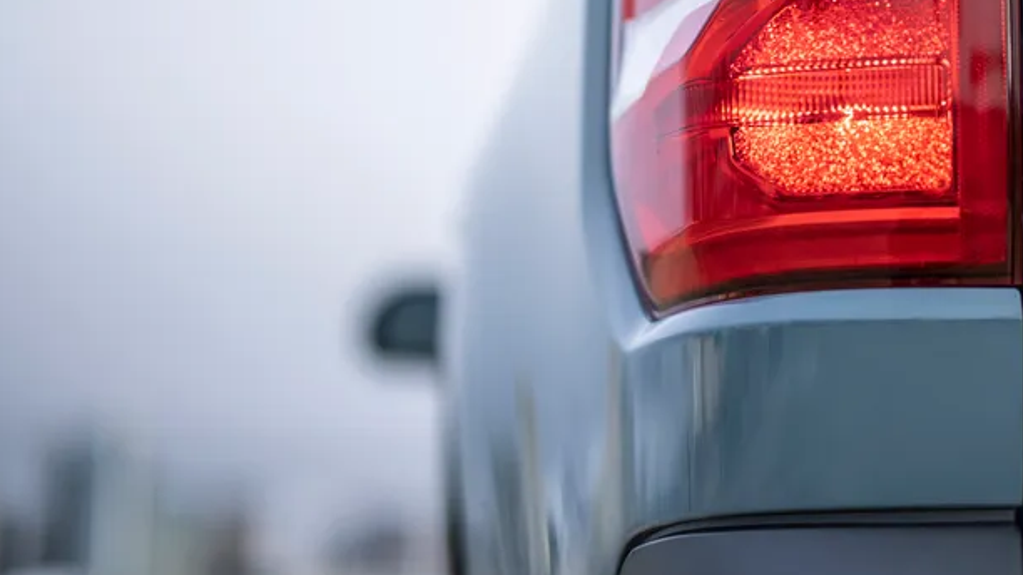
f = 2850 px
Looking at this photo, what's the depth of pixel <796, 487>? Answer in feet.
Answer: 4.4 feet
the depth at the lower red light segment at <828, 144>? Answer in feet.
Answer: 4.5 feet
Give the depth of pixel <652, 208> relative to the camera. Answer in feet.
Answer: 4.7 feet
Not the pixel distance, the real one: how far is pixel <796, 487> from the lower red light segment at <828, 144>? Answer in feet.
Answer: 0.5 feet
